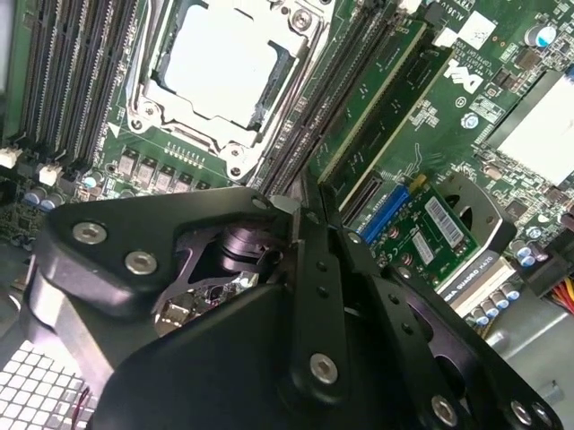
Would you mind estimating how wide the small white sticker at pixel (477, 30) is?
12 mm

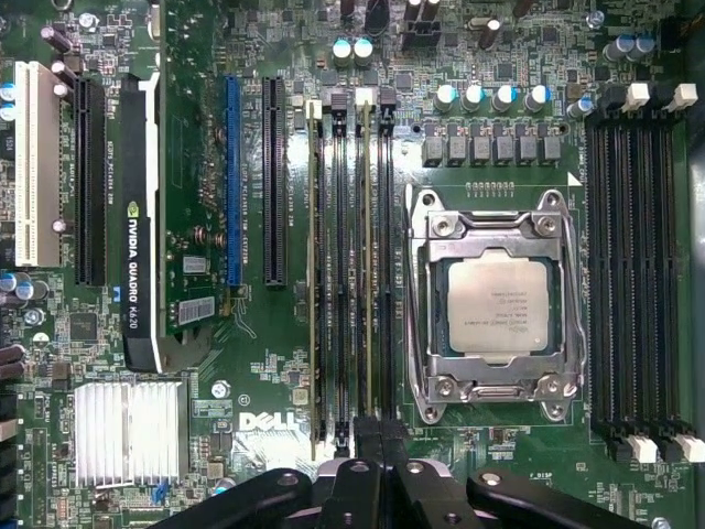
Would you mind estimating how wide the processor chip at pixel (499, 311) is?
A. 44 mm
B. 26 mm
A

